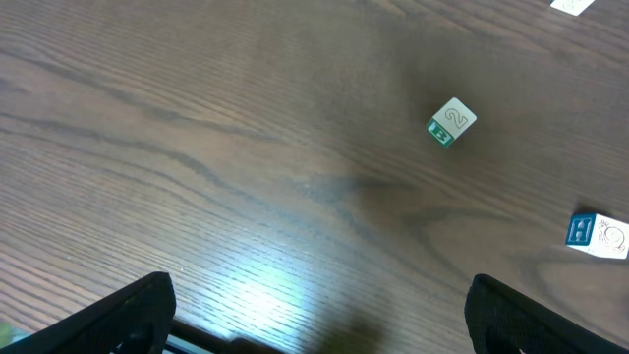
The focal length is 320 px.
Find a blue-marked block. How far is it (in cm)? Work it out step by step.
Location: (597, 234)
Edges: (594, 256), (605, 216)
Span in pixels = √((605 − 594)² + (256 − 216)²) = 41 px
Real span ≈ 3.6 cm
Distance = focal length × real span / span in pixels = 320 × 3.6 / 41 = 28.1 cm
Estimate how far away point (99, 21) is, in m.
0.37
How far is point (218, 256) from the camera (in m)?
0.32
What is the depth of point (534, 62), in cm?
33.3
